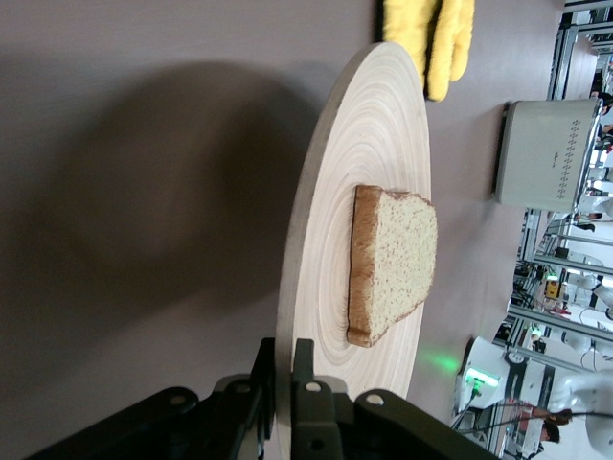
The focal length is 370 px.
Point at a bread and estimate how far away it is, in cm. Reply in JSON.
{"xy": [397, 259], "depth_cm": 25.5}
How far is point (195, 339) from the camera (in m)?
0.25
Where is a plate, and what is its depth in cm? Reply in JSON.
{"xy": [373, 125], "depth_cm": 22.7}
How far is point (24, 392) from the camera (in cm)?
17.1
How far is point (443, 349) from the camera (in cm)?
81.8
